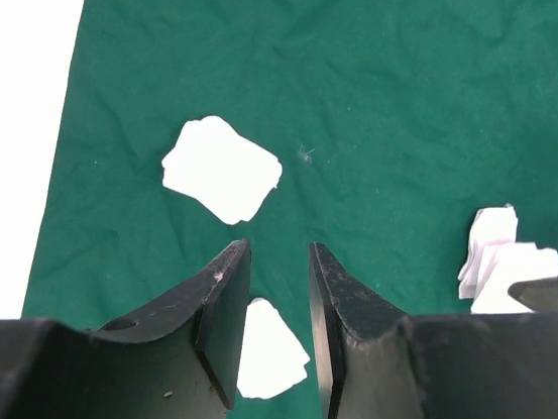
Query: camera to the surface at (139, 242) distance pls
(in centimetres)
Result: 26.9 centimetres
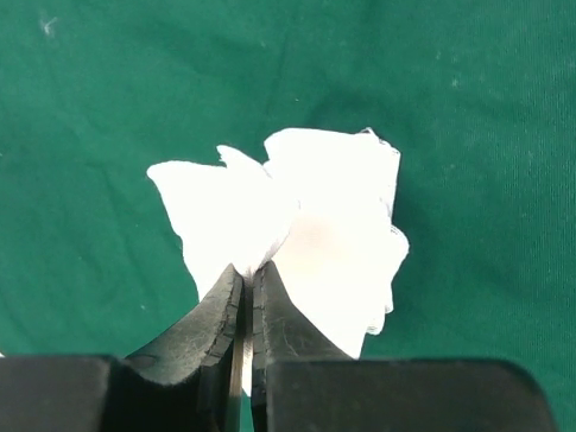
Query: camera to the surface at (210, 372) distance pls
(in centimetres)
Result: 6.7 centimetres
